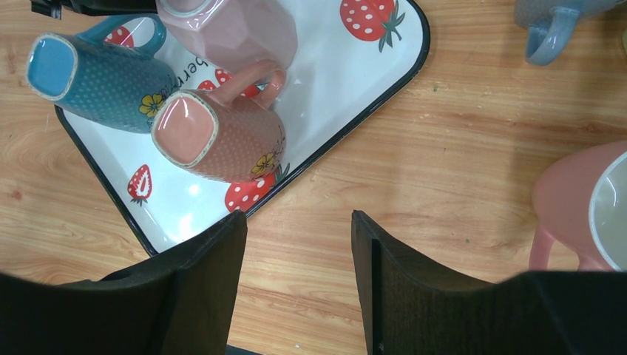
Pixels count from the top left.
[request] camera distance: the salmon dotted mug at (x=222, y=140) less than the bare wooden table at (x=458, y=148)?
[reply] yes
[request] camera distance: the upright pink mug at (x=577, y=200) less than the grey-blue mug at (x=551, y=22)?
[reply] yes
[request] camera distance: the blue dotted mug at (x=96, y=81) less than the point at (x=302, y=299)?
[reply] yes
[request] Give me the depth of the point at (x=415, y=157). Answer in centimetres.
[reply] 28.4 centimetres
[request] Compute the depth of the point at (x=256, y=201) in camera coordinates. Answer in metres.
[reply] 0.310 metres
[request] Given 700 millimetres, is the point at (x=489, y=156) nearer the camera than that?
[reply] yes
